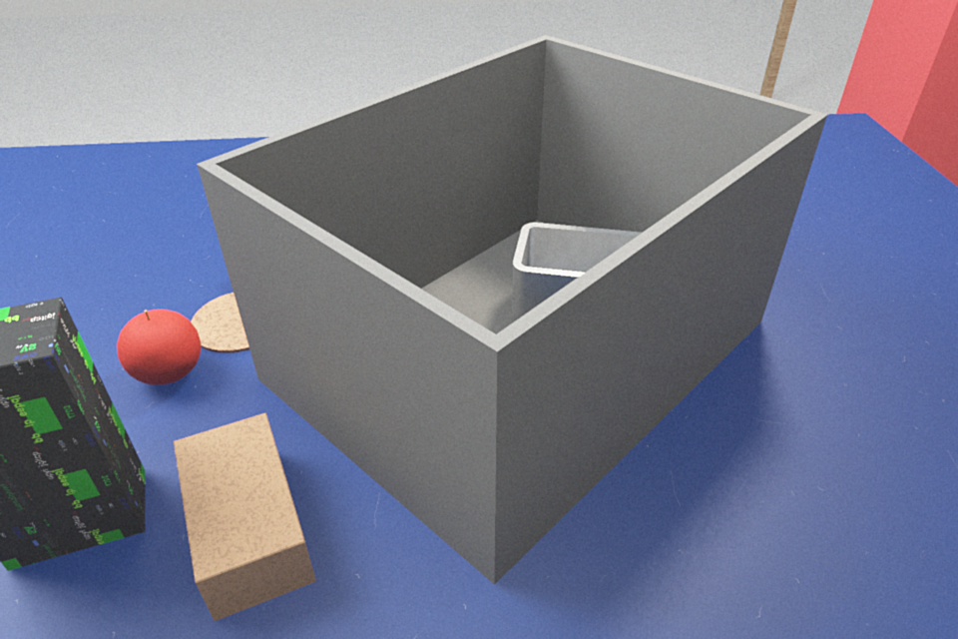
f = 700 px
distance camera the box at column 60, row 443
Answer:
45.5 centimeters
Say the depth of the surface at column 332, row 426.
Answer:
57.5 centimeters
What depth would a depth sensor at the camera report for the surface at column 744, row 54?
Answer:
391.7 centimeters
